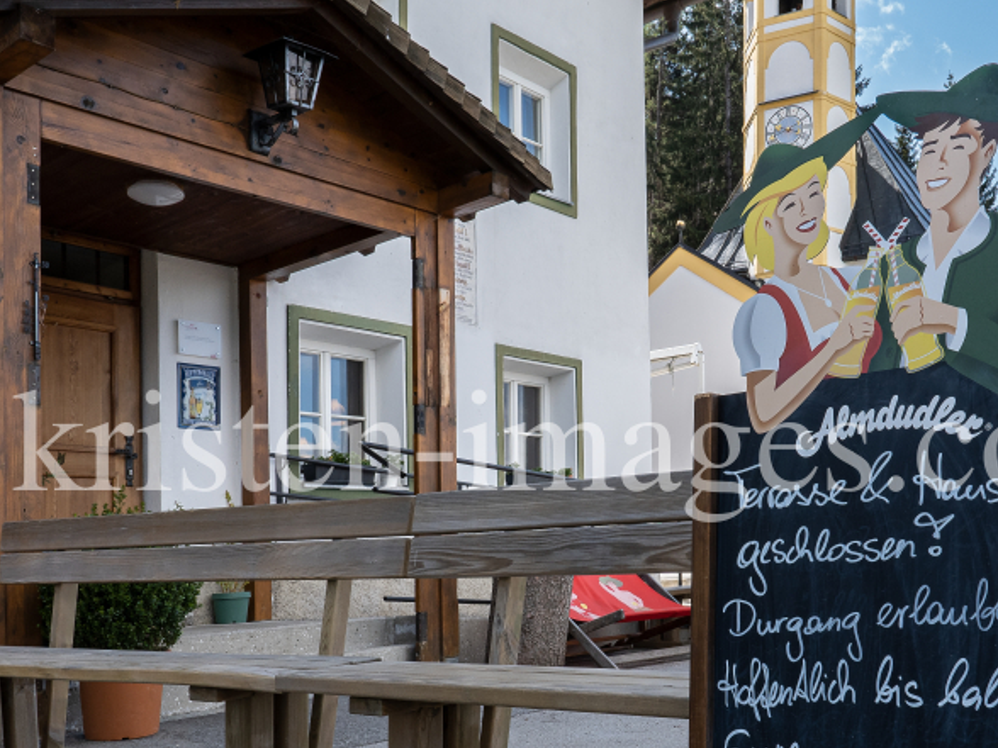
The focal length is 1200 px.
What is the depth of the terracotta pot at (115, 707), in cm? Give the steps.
Edges: (81, 710), (160, 710)
Physical size ≈ 35.3 cm
Size in the image = 160 - 81 = 79 px
Distance from the camera = focal length * physical size / size in the image = 1200 * 35.3 / 79 = 536.2 cm
